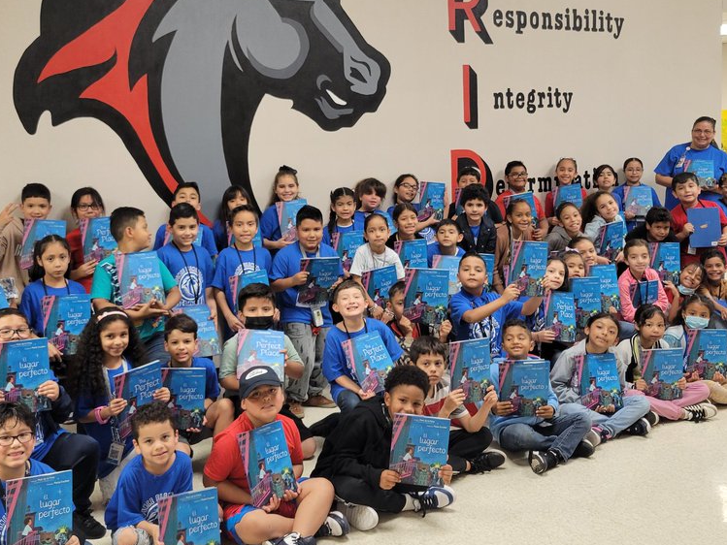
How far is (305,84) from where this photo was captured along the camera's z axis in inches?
229

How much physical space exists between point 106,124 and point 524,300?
2684mm

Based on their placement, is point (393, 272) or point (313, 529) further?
point (393, 272)

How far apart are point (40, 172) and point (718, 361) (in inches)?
156

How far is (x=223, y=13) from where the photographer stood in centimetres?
542

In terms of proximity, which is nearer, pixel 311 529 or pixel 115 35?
pixel 311 529

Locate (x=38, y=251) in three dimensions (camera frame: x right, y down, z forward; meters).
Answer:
(-1.56, -0.10, 4.00)

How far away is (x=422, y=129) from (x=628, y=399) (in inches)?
107

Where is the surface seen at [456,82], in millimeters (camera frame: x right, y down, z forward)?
(714, -1461, 6543)

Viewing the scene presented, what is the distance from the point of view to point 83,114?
4970 mm

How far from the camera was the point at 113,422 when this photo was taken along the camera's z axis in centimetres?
346

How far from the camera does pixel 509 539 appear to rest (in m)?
3.27

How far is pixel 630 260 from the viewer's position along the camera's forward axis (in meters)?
5.49

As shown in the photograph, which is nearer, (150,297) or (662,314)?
(150,297)

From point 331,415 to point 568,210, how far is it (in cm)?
272

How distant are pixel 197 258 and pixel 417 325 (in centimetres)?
129

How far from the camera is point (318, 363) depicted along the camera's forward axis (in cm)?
524

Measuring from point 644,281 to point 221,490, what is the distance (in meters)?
3.29

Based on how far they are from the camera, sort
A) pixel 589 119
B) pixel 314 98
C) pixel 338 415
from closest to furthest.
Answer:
pixel 338 415, pixel 314 98, pixel 589 119

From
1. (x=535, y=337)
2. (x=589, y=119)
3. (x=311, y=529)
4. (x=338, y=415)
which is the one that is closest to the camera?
(x=311, y=529)

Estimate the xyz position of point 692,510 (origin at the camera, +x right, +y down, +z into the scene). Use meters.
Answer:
(1.31, 0.94, 3.54)

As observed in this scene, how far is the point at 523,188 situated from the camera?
6.80 meters

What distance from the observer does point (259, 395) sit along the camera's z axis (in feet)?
10.4
